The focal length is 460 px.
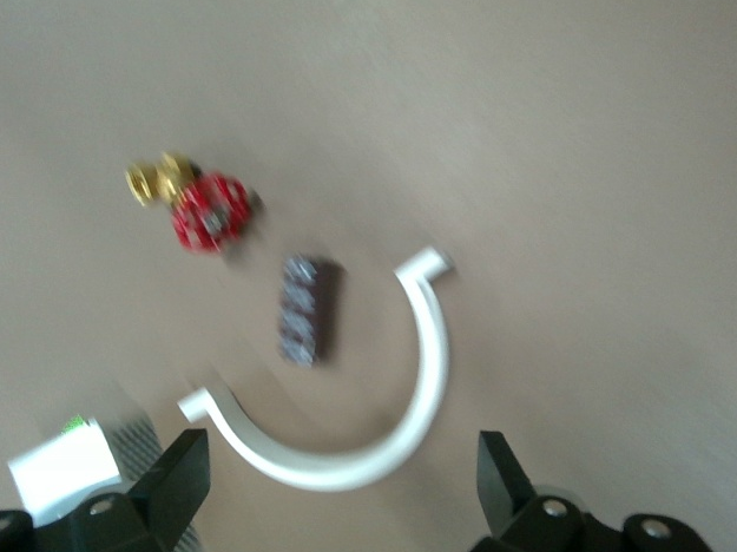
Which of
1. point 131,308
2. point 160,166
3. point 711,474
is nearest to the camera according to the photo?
point 711,474

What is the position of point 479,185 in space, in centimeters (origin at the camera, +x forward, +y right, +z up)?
(25.6, 6.2, 5.0)

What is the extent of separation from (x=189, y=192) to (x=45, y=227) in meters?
0.18

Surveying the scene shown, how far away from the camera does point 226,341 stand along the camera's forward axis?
0.31 metres

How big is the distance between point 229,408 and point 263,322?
6.1 centimetres

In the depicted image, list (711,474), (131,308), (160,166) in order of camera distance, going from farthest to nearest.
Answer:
(131,308) → (160,166) → (711,474)

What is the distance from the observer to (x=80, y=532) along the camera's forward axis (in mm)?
97

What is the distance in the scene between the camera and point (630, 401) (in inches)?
9.33

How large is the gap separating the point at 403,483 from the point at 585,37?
27.0 centimetres

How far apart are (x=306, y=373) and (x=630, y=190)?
21.4cm

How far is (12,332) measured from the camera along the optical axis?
0.37 metres

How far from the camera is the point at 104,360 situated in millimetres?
346

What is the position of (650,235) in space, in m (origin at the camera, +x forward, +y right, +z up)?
(0.231, 0.144, 0.021)

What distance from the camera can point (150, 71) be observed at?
1.051ft

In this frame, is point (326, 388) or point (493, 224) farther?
point (326, 388)

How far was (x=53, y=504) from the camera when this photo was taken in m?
0.32

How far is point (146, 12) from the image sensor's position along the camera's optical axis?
319 millimetres

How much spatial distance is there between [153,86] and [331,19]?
137 millimetres

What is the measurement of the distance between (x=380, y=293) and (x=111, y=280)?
209 mm

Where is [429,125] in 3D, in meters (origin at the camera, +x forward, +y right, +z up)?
(0.263, 0.035, 0.086)

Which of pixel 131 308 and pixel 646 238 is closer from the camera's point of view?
pixel 646 238

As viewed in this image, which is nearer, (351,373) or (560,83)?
(560,83)

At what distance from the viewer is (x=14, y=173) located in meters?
0.36
